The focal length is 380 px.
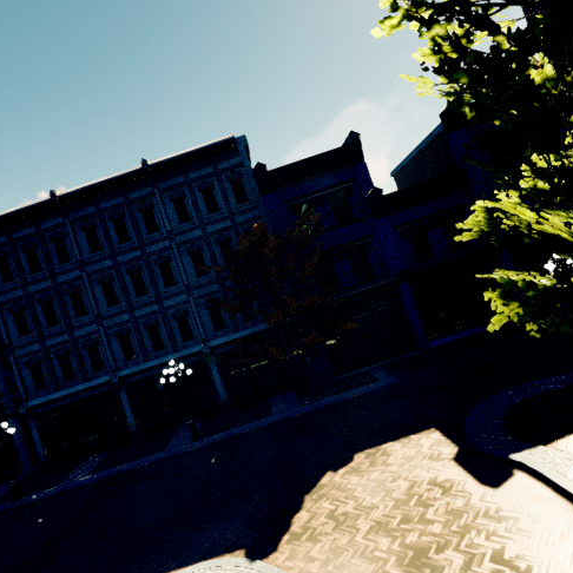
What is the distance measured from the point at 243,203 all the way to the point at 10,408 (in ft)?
55.9

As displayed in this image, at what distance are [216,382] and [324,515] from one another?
37.6 ft

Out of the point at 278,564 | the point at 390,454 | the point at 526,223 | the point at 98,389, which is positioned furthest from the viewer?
the point at 98,389

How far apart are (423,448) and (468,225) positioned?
6.51m

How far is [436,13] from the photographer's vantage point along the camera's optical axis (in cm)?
686

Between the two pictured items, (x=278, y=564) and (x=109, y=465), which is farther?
(x=109, y=465)

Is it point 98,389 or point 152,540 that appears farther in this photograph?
point 98,389

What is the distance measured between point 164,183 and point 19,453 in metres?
16.8

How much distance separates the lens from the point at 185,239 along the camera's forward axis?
63.8 ft

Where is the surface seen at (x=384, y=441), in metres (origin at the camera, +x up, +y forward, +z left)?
(-4.65, 11.70, -2.93)

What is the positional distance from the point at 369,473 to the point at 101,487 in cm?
1117

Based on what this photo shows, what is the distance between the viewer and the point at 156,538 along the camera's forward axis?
33.1 feet

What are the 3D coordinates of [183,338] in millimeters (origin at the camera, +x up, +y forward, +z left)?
(-2739, 19580, 5483)

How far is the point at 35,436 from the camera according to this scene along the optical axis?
19.0 meters

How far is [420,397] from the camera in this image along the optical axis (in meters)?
14.2

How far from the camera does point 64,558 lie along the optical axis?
1043cm

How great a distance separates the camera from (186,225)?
19.7m

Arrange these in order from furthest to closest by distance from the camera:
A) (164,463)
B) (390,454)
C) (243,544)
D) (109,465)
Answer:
(109,465), (164,463), (390,454), (243,544)

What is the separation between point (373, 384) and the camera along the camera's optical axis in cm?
1671

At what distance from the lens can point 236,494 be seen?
1115 centimetres

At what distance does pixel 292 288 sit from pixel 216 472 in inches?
341

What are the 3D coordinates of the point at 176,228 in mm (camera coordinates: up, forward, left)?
(3119, 19546, 5875)
